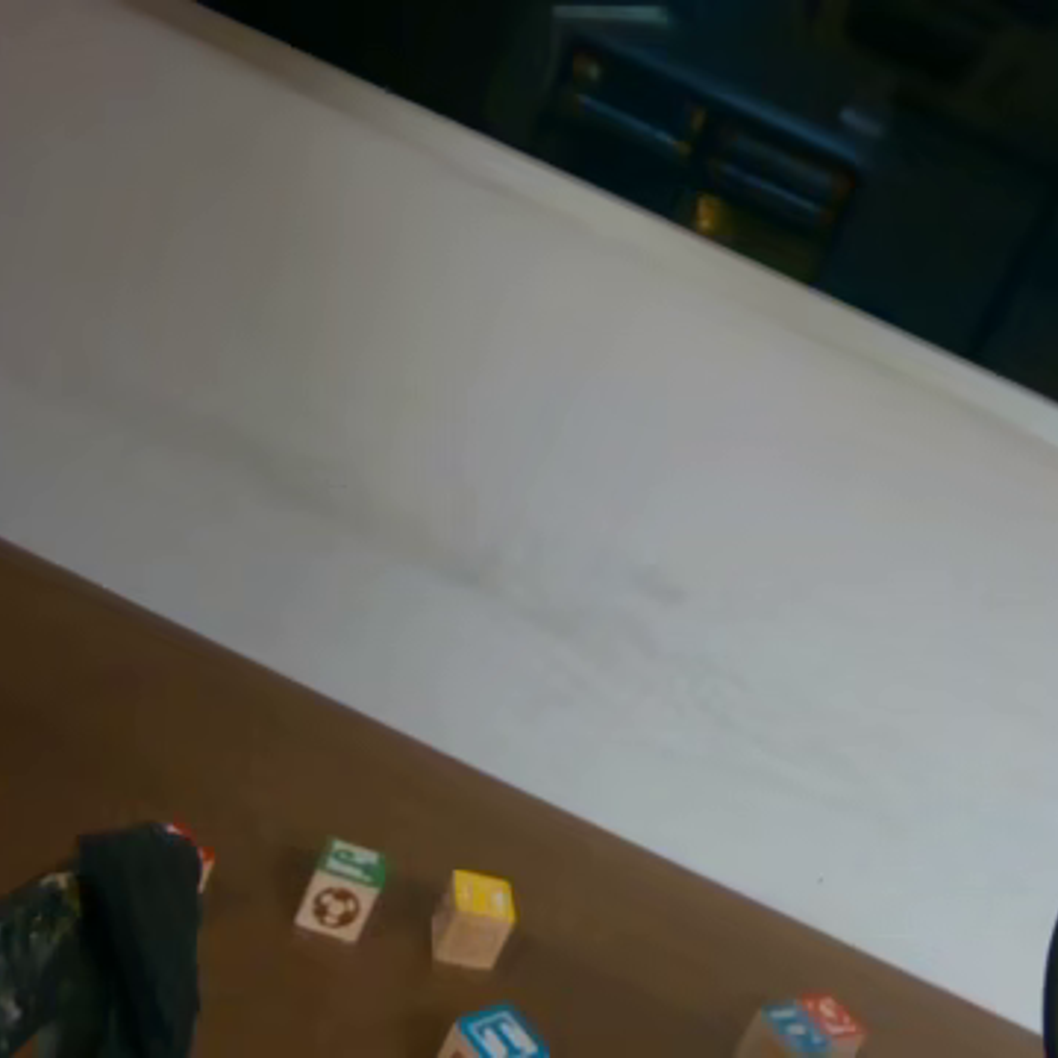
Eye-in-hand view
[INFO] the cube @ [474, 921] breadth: 36mm
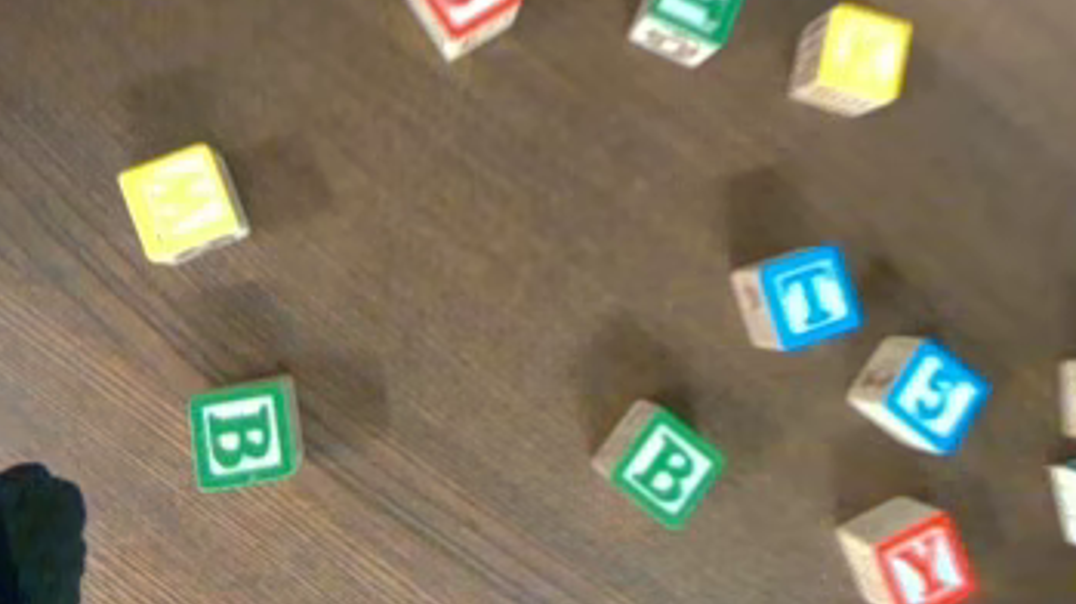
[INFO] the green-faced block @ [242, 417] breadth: 34mm
